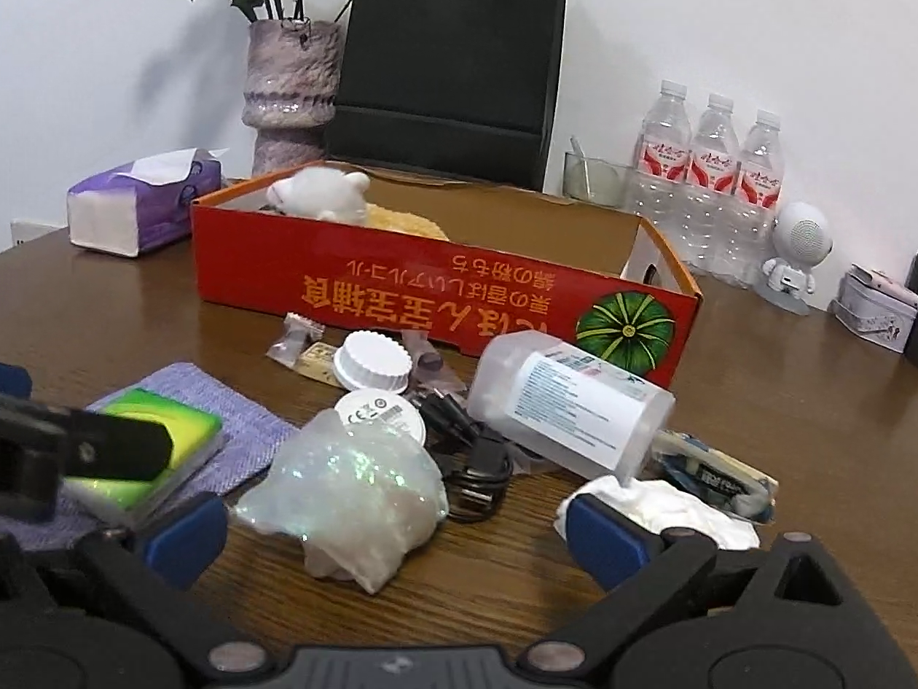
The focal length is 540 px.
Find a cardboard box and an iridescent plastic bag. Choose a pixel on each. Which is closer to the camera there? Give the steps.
Cardboard box: at (581, 273), depth ~ 28.6 cm
Iridescent plastic bag: at (358, 493), depth ~ 15.1 cm
Comparison: 15.1 < 28.6
Closer to the camera: iridescent plastic bag
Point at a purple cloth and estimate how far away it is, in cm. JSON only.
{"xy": [253, 431], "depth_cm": 23.9}
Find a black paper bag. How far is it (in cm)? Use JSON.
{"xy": [452, 59], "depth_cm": 53.6}
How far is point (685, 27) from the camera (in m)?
0.499
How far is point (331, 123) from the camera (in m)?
0.613
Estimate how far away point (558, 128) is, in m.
0.626
